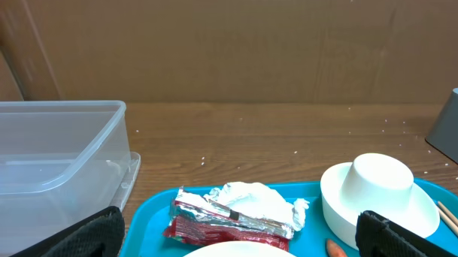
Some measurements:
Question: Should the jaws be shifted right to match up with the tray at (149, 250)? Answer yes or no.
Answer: No

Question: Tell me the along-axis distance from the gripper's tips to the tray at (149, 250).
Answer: 110 mm.

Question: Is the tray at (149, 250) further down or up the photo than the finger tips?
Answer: Down.

